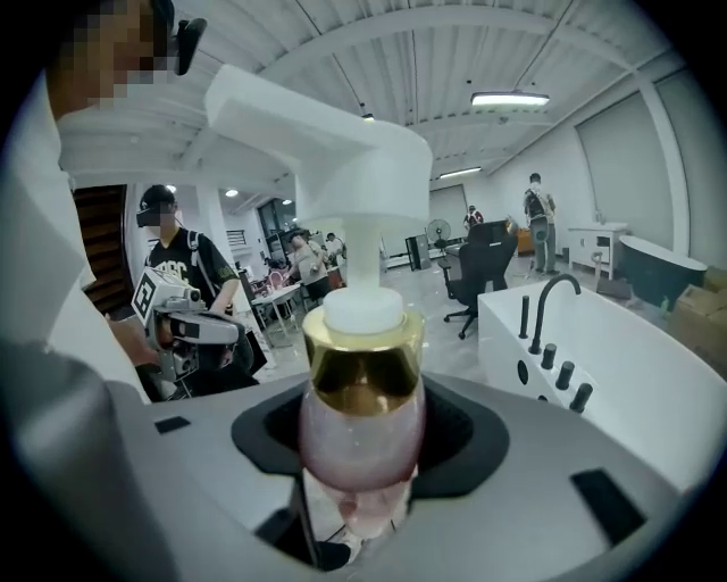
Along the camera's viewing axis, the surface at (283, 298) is 100.0 inches out.
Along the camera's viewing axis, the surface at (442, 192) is 193.5 inches out.
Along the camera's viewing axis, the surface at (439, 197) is 196.9 inches out.
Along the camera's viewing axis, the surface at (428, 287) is 131.8 inches out.
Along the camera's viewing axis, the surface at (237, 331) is 7.3 inches out.
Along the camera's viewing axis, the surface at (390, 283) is 174.8 inches out.
